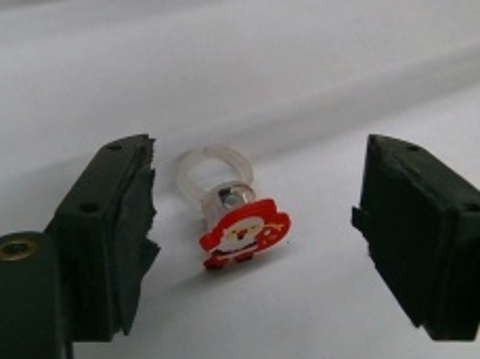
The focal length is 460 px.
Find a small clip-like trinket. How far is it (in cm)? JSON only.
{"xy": [250, 225], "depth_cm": 11.0}
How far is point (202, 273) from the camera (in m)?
0.12
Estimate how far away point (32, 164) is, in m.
0.12
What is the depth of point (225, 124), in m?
0.14
